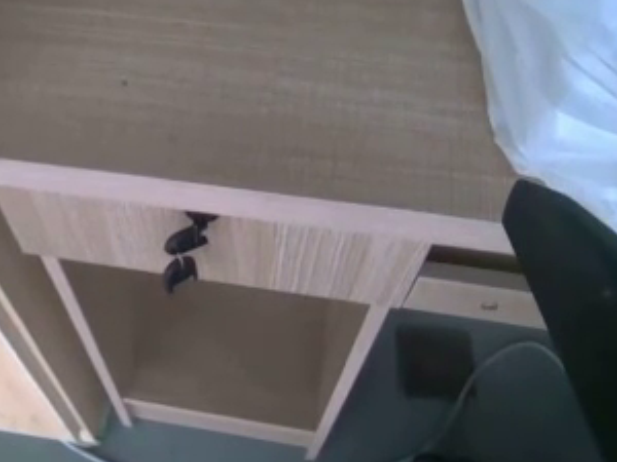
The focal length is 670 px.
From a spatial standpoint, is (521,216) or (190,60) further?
(190,60)

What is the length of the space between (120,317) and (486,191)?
53.0 cm

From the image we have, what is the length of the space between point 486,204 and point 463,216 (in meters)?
0.017

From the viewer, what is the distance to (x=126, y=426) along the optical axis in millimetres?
972

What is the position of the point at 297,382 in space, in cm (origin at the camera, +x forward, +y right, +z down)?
(93.5, -2.0, 21.0)

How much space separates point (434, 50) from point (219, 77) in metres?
0.140

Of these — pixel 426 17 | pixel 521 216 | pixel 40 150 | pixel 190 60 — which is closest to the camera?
pixel 521 216

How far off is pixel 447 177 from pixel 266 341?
611 millimetres

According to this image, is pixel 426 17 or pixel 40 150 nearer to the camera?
pixel 40 150

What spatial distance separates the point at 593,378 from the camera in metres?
0.112

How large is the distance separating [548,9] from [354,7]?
0.168m

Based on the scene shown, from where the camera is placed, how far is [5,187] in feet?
1.360

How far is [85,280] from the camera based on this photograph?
62.2 centimetres

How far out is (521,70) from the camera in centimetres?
36.4

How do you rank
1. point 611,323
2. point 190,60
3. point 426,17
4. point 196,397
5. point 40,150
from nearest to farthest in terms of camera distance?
point 611,323 < point 40,150 < point 190,60 < point 426,17 < point 196,397

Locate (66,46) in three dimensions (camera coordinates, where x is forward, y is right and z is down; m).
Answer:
(0.408, -0.154, -0.118)

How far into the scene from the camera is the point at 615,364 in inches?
4.21

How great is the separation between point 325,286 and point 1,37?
281 mm

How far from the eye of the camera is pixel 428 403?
3.468 feet

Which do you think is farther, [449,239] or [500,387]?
[500,387]

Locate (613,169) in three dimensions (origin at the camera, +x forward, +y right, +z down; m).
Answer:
(0.353, 0.142, -0.029)

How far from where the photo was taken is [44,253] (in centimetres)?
49.0

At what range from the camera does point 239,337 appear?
956mm
